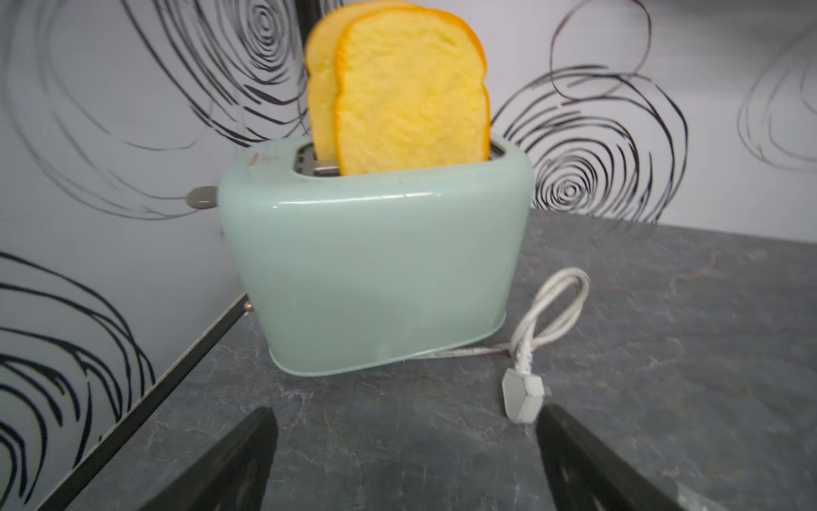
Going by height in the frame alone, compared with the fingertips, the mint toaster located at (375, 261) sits higher.
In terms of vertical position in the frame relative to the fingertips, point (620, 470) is further down.
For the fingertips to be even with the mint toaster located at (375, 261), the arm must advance 98 millimetres.
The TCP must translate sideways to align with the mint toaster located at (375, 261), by 19 millimetres to the left.
